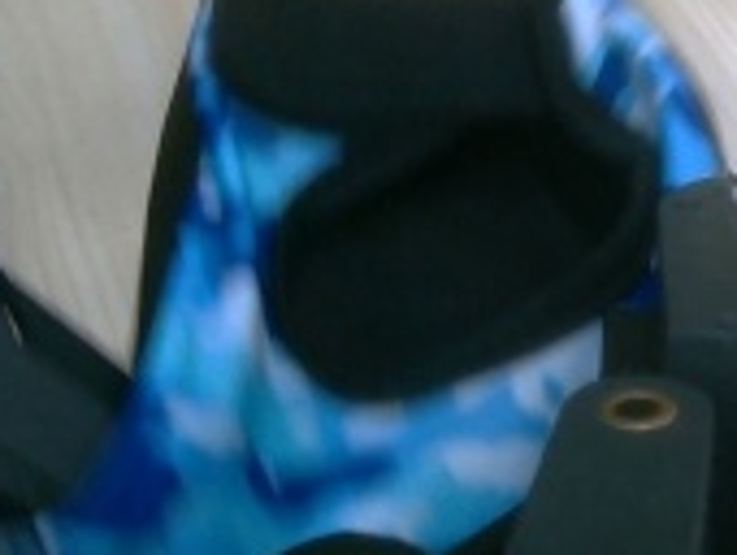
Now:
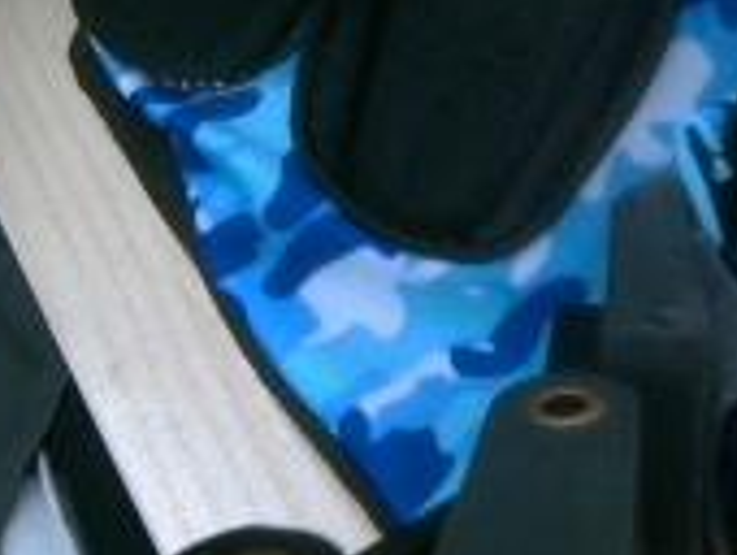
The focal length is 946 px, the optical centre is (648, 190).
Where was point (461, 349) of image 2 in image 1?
out of view
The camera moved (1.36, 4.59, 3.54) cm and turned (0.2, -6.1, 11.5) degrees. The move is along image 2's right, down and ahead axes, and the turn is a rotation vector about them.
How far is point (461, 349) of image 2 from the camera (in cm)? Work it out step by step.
In image 1: out of view, so can't triangulate
Depth ≈ 9.5 cm
